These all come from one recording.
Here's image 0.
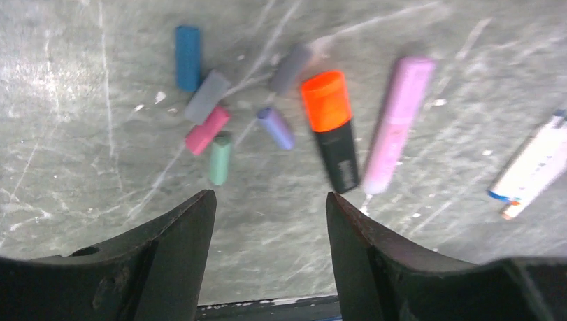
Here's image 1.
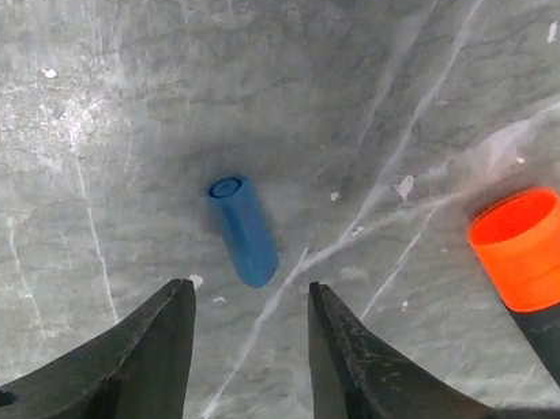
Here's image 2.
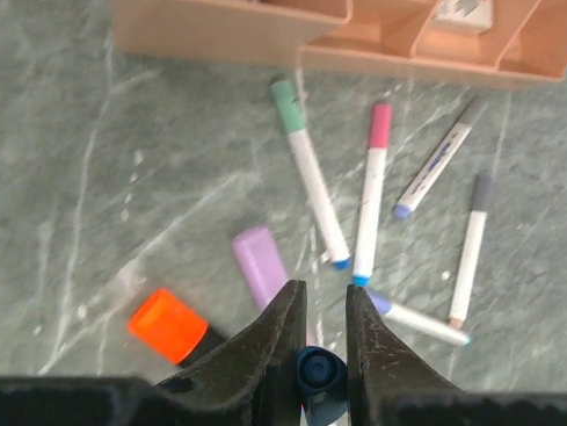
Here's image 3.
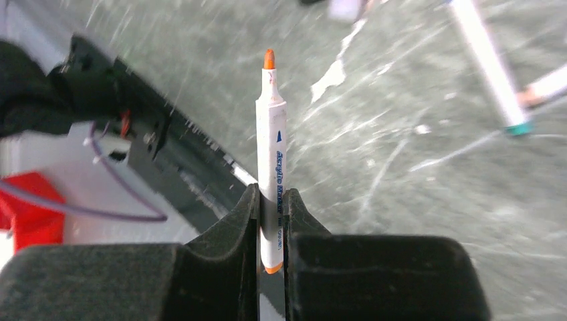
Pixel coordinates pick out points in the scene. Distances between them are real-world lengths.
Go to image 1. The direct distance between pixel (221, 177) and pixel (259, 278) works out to 3 centimeters.
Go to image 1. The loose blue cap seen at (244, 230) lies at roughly 16 centimeters from the camera.
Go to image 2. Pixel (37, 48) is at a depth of 25 centimeters.
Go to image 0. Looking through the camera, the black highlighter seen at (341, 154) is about 22 centimeters away.
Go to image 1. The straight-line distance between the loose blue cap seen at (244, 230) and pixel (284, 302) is 4 centimeters.
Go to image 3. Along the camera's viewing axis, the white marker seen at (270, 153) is 13 centimeters out.
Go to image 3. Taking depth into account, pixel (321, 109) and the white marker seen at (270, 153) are 13 centimeters apart.
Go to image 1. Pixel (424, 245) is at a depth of 18 centimeters.
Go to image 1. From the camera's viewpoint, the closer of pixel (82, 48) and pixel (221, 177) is pixel (82, 48).
